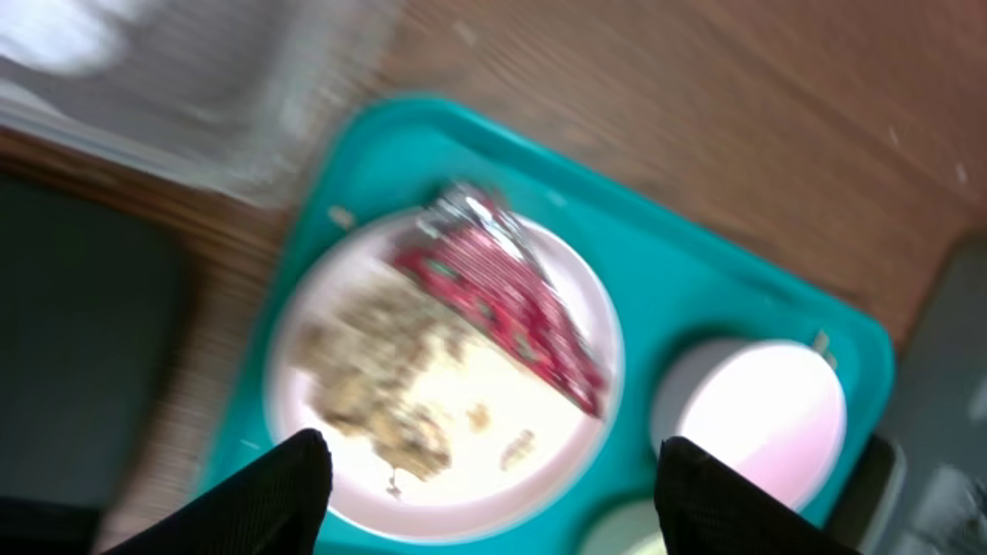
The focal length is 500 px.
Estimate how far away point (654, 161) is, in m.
0.294
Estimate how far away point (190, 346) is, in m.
0.247
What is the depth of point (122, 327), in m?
0.235
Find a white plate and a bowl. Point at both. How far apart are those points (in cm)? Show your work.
White plate: pixel (460, 517), depth ≈ 29.3 cm
Bowl: pixel (748, 398), depth ≈ 31.4 cm
Offset in the image plane ≈ 19.1 cm
Depth offset = 31.4 − 29.3 = 2.1 cm
Distance = √(offset in the image plane² + depth offset²) = √(19.1² + 2.1²) = 19.2 cm
